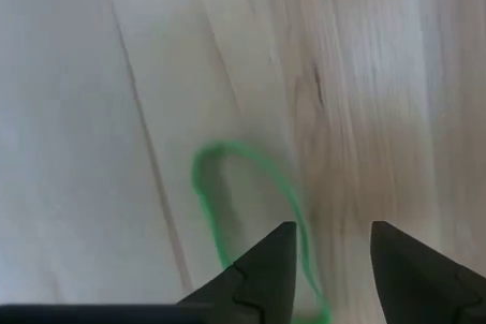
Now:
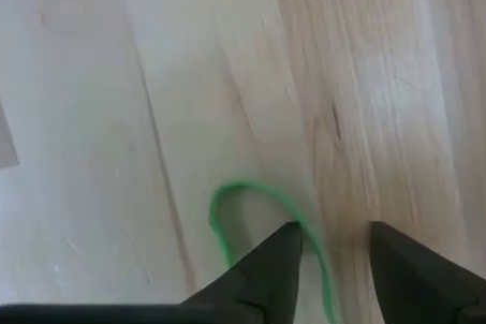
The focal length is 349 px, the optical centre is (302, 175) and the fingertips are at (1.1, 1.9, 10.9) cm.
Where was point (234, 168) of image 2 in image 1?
[216, 128]
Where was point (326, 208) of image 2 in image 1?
[306, 169]
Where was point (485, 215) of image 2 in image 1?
[454, 179]
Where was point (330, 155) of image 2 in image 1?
[312, 118]
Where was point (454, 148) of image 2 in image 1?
[428, 118]
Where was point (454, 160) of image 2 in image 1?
[431, 129]
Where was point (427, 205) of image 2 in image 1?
[401, 168]
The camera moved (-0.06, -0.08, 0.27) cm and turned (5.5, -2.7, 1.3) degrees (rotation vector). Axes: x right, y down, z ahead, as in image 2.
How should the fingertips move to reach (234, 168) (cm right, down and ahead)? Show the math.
Match in image 1: (216, 128)
Lens distortion: small
Without the rotation = (216, 128) rotated by (-5.5, 2.7, -1.3) degrees = (233, 164)
Parallax in y = 164 - 168 = -4 px, too small to triangulate
Depth by eye: about 8.9 cm
Right of the camera = (x - centre x) * depth / focal length = (234 - 302) * 8.9 / 349 = -1.7 cm
Down from the camera = (y - centre y) * depth / focal length = (168 - 175) * 8.9 / 349 = -0.2 cm
Offset = (right, down, depth) - fingertips = (-1.7, -0.2, 8.9) - (1.1, 1.9, 10.9) = (-2.8, -2.1, -2.0) cm
Is that point where the fingertips would close? no
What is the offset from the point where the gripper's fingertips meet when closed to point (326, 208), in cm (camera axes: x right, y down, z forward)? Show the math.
Match in image 1: (306, 169)
Lens distortion: small
Without the rotation = (306, 169) rotated by (-5.5, 2.7, -1.3) degrees = (323, 202)
Parallax in y = 202 - 208 = -6 px, too small to triangulate
Depth by eye: about 9.2 cm
Right of the camera = (x - centre x) * depth / focal length = (326 - 302) * 9.2 / 349 = 0.6 cm
Down from the camera = (y - centre y) * depth / focal length = (208 - 175) * 9.2 / 349 = 0.9 cm
Offset = (right, down, depth) - fingertips = (0.6, 0.9, 9.2) - (1.1, 1.9, 10.9) = (-0.5, -1.0, -1.7) cm
Is that point where the fingertips would close? maybe
